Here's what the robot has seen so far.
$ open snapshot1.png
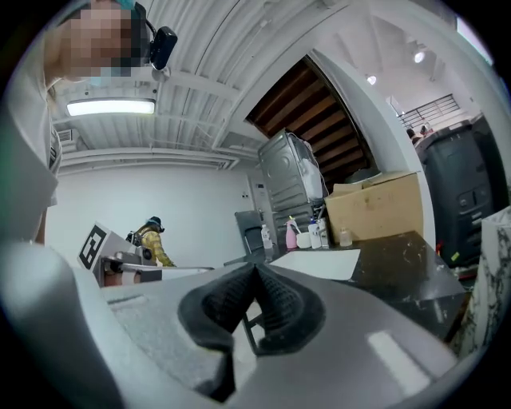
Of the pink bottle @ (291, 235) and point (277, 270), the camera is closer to point (277, 270).
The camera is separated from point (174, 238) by one hundred eighty-one centimetres.
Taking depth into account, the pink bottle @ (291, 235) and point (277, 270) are eighty-one centimetres apart.
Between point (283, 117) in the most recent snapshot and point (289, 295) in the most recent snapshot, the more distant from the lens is point (283, 117) in the most recent snapshot.
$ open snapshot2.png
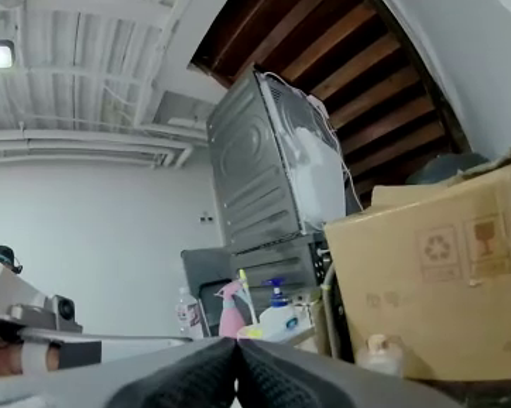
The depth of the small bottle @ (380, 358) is twenty-two centimetres.
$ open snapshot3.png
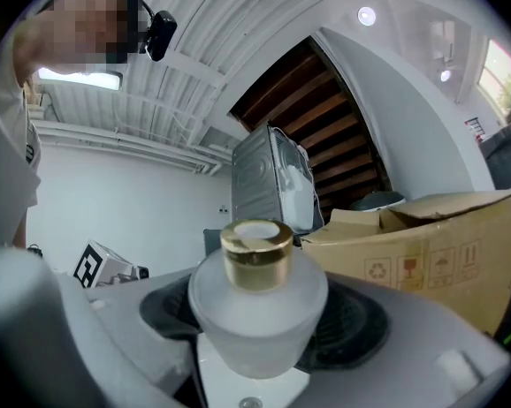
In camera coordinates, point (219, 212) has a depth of two hundred fifty-nine centimetres.
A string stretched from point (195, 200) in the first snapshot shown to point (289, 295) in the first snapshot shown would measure two hundred fifty-one centimetres.
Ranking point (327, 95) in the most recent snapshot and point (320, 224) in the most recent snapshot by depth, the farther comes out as point (327, 95) in the most recent snapshot.
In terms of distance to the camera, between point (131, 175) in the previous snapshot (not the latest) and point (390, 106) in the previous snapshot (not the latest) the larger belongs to point (131, 175) in the previous snapshot (not the latest).
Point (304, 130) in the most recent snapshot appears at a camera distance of one hundred fifty-two centimetres.
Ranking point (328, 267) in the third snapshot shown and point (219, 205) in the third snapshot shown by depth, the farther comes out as point (219, 205) in the third snapshot shown.
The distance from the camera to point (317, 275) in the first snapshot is thirty-eight centimetres.
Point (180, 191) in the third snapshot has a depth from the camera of two hundred seventeen centimetres.
